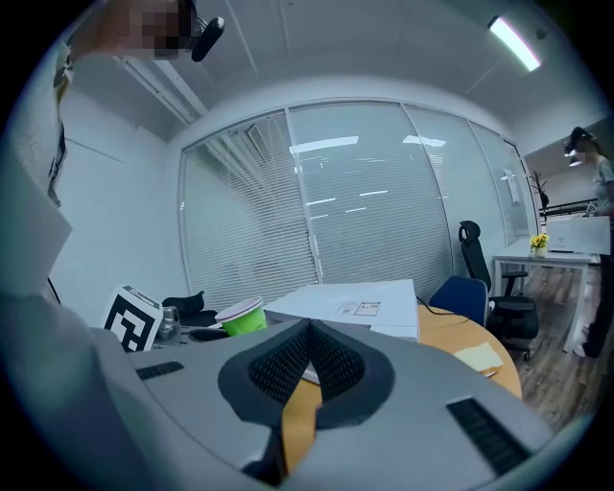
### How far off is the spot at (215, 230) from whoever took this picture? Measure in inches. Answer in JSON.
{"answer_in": 41.6}

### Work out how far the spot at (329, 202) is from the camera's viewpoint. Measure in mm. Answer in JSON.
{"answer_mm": 1009}

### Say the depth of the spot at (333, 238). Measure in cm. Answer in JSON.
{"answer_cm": 100.3}

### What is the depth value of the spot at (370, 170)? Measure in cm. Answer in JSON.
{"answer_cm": 99.9}

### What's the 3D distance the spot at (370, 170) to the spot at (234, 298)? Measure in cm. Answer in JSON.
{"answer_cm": 147.3}

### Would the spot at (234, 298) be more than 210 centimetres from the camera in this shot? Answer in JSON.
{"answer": false}

